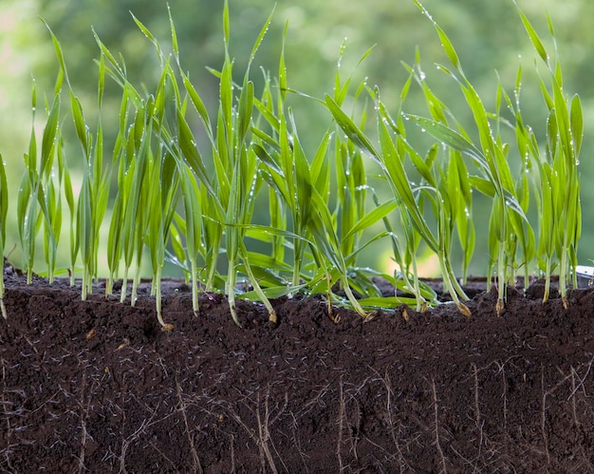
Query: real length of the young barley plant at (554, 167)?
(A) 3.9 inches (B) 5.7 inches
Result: B
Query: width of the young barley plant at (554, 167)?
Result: 0.8 inches
